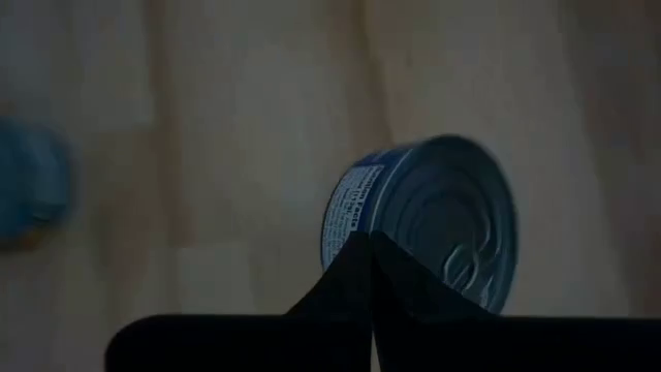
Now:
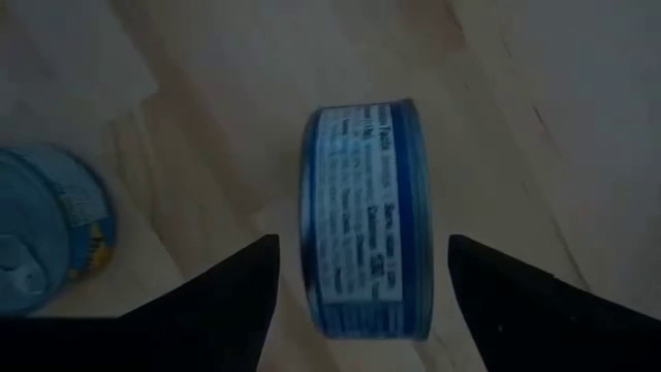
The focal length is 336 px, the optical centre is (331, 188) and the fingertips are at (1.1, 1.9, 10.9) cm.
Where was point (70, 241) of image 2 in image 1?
[16, 213]
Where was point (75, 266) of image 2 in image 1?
[12, 236]
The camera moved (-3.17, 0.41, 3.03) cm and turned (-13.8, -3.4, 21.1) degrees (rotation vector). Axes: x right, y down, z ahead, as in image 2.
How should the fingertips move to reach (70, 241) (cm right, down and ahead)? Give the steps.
In image 1: (16, 213)
Lens distortion: small
Without the rotation = (16, 213) rotated by (13.8, 3.4, -21.1) degrees = (72, 235)
Shift in y = 235 - 241 = -6 px, too small to triangulate
Depth by eye ~ 15.9 cm
Right of the camera = (x - centre x) * depth / focal length = (70 - 331) * 15.9 / 336 = -12.4 cm
Down from the camera = (y - centre y) * depth / focal length = (241 - 188) * 15.9 / 336 = 2.5 cm
Offset = (right, down, depth) - fingertips = (-12.4, 2.5, 15.9) - (1.1, 1.9, 10.9) = (-13.5, 0.6, 5.0) cm
Would closing now pinch that exact spot? no
